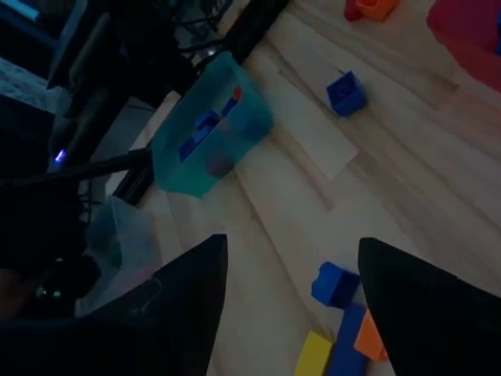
How wide do my fingers need to spread to hold the small blue block at (346, 92)?
A: 5.5 cm
B: 3.4 cm
B
which of the small blue block at (346, 92) and the orange square block at (369, 346) does the camera see from farther away
A: the orange square block
B: the small blue block
B
